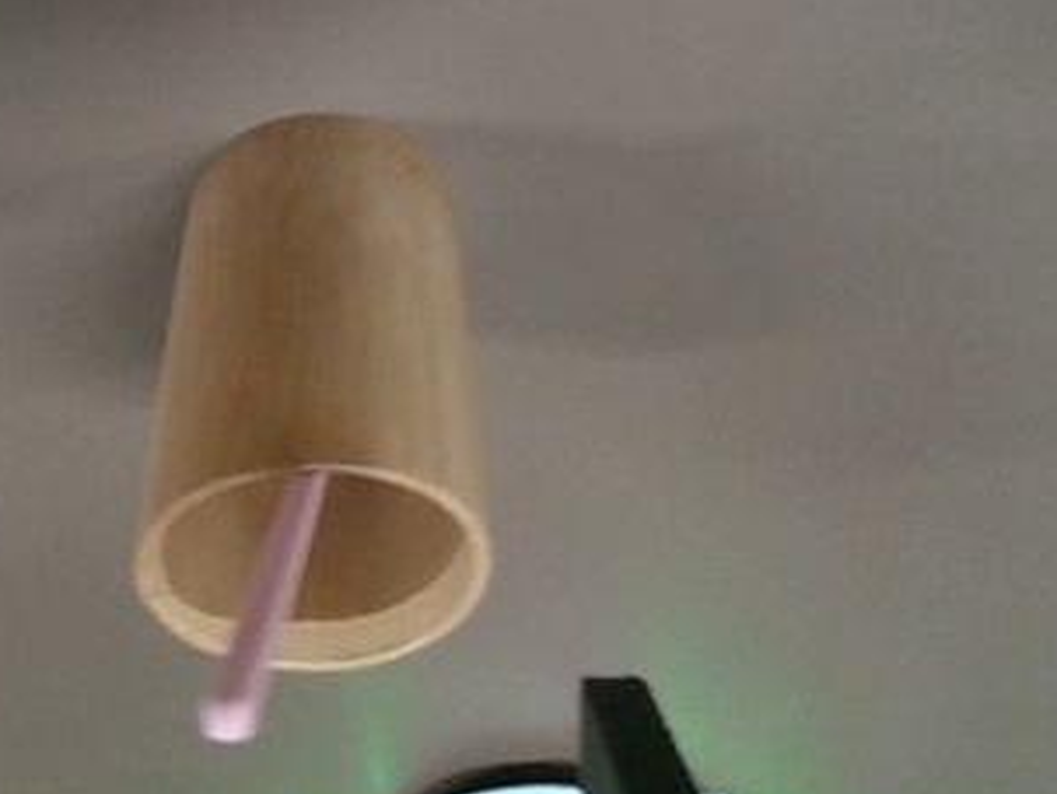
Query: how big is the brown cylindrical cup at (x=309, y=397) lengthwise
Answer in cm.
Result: 14.9cm
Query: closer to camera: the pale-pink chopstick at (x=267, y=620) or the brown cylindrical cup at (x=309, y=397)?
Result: The pale-pink chopstick
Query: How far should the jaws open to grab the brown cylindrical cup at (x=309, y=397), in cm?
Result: 7.6cm
